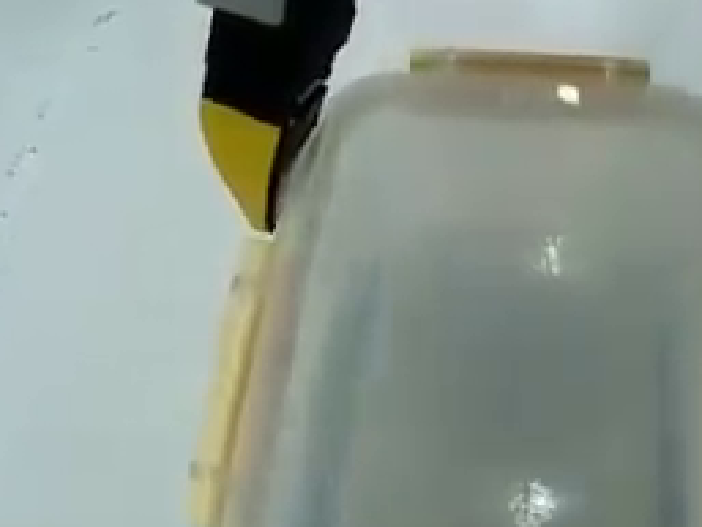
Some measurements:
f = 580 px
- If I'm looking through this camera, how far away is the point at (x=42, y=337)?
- Maybe 23.8 centimetres.
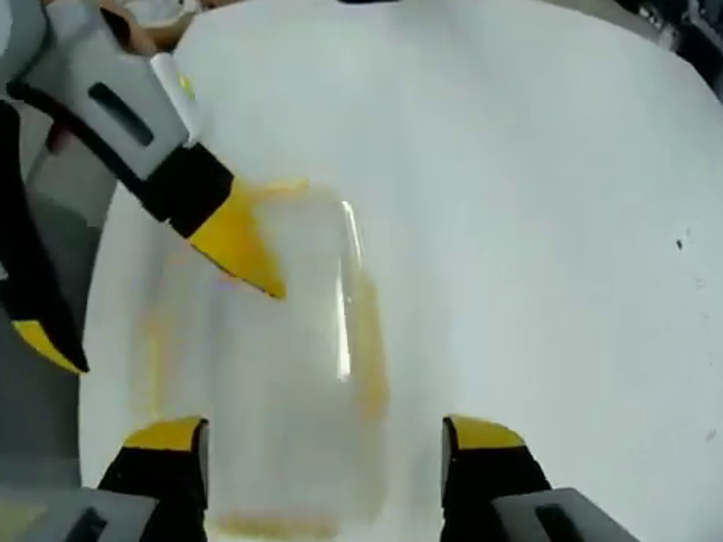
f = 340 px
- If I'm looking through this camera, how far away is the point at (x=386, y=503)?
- Maybe 18.0 centimetres.
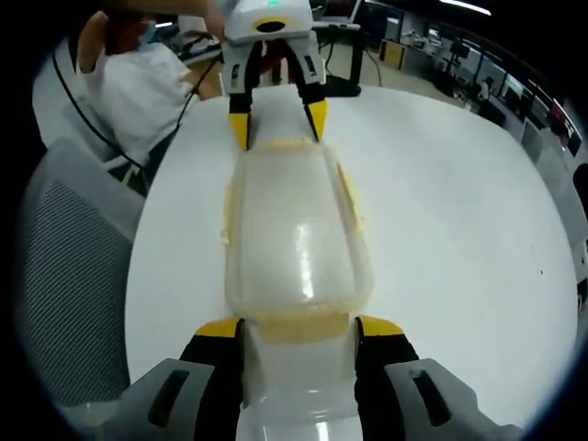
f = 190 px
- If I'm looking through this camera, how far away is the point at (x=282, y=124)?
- Maybe 25.0 centimetres.
